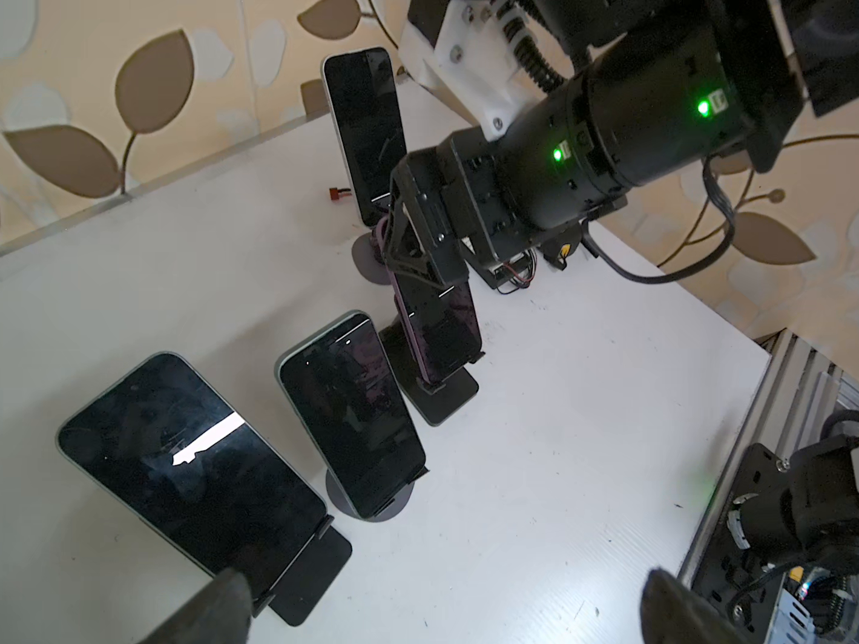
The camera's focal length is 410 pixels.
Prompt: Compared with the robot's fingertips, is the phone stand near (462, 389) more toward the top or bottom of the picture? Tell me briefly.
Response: The phone stand near (462, 389) is closer to the top edge than the robot's fingertips.

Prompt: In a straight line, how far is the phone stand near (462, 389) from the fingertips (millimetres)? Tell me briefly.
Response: Looks like 345 mm.

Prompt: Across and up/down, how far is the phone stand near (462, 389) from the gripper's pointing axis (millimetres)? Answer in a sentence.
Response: It's 21 mm right and 133 mm down in the gripper's frame.

